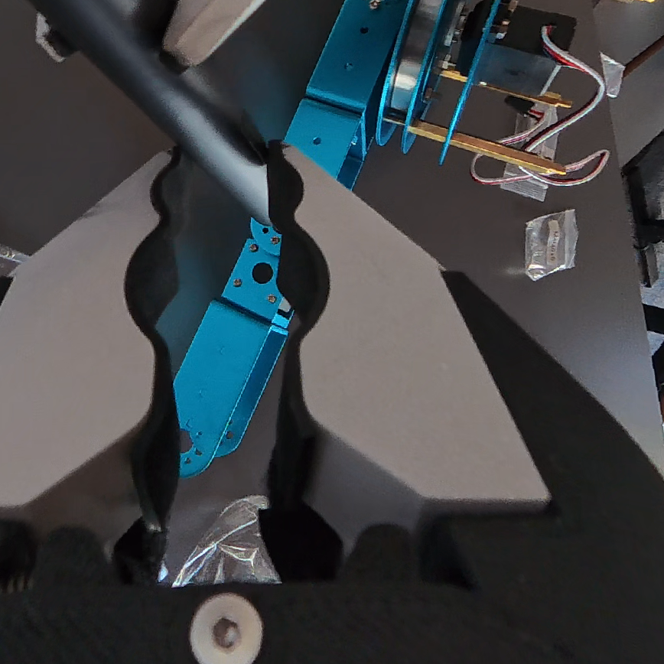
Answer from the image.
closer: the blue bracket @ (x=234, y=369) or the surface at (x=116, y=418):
The surface at (x=116, y=418).
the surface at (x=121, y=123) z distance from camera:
224 millimetres.
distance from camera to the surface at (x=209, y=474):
305 millimetres.
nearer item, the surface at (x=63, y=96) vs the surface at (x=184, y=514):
The surface at (x=63, y=96).
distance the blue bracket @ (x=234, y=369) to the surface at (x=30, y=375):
165 millimetres.
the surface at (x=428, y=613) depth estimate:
59 millimetres.
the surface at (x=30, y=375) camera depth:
76 millimetres.
